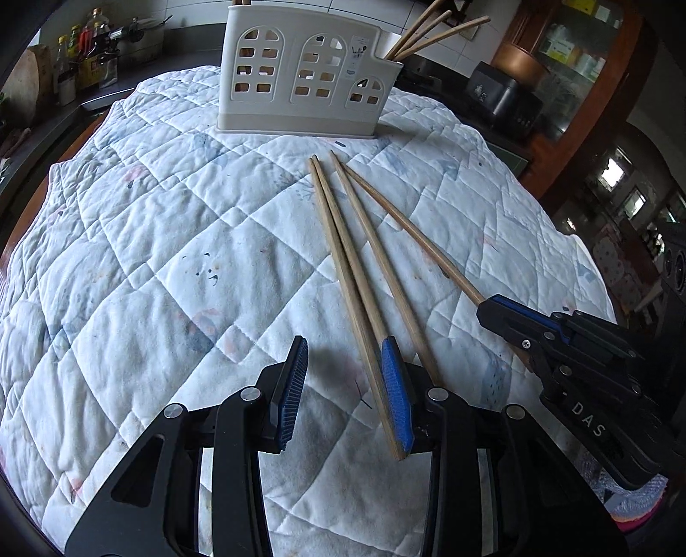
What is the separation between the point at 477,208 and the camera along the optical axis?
0.900 ft

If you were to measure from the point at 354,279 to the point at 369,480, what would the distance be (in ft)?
0.390

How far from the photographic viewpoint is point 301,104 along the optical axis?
231mm

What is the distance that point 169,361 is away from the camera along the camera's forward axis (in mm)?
107

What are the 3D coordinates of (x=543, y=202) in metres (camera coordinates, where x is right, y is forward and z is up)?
(0.865, 0.889, 0.329)

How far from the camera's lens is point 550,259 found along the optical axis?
0.893 ft

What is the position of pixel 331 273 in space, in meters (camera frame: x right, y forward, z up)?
(-0.009, 0.167, 0.002)

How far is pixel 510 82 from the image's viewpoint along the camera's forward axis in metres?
0.619

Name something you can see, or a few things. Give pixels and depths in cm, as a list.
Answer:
- white utensil holder (300, 82): 20.8 cm
- dark appliance (502, 99): 68.1 cm
- quilted cloth (150, 257): 13.5 cm

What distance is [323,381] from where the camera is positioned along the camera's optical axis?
0.127 metres

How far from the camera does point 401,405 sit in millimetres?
77

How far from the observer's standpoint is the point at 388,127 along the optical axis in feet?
1.118

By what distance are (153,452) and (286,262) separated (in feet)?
0.425

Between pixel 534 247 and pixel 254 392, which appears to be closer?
pixel 254 392

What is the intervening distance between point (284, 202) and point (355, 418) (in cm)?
15.5

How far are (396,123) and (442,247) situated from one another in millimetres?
264

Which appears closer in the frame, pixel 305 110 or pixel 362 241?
pixel 362 241

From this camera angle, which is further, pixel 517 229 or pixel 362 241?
pixel 517 229
